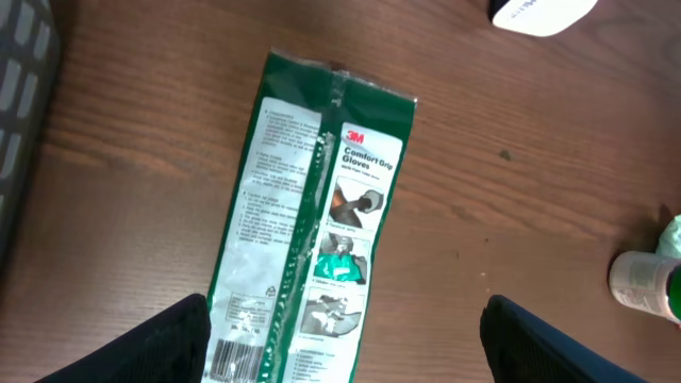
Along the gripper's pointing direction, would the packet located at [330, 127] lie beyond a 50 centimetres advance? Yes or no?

no

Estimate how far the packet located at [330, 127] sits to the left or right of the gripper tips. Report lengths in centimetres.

left by 1.0 centimetres

